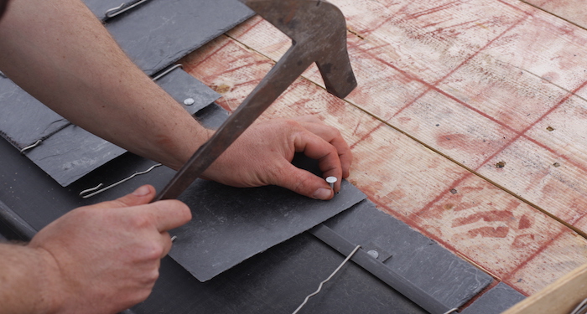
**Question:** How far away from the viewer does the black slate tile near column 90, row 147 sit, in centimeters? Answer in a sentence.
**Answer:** The estimated depth of the black slate tile near column 90, row 147 from the camera is 117.1 centimeters.

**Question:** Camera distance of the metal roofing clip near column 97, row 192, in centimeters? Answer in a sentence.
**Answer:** The range from the camera to the metal roofing clip near column 97, row 192 is 113.1 centimeters.

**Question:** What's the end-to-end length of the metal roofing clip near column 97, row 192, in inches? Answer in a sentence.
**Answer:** Judging from the image, the metal roofing clip near column 97, row 192 is about 4.0 inches long.

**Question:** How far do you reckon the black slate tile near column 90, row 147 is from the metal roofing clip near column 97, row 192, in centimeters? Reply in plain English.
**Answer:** Straight-line distance, the black slate tile near column 90, row 147 to the metal roofing clip near column 97, row 192: 6.8 centimeters.

